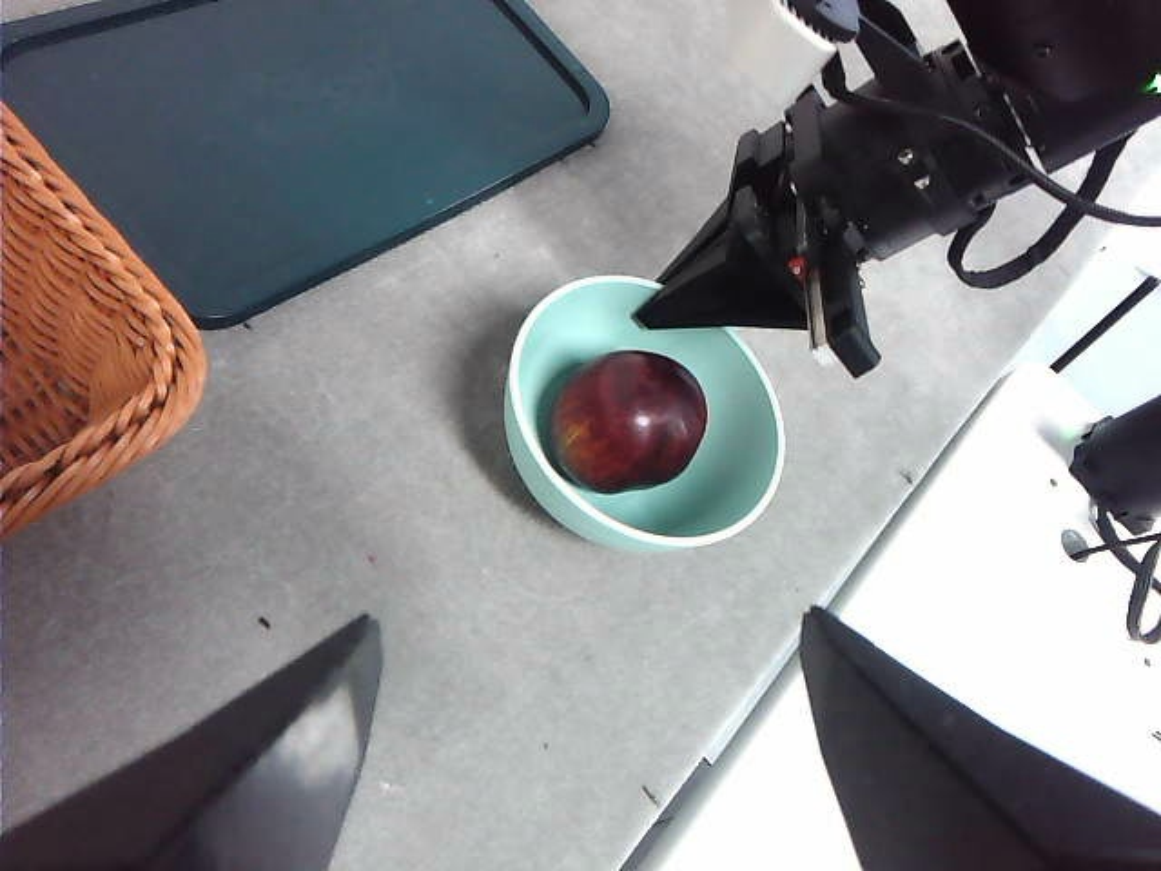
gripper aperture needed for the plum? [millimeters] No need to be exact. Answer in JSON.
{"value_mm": 64}
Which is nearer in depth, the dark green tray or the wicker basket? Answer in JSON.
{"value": "wicker basket"}
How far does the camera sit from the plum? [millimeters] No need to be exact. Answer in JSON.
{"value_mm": 320}
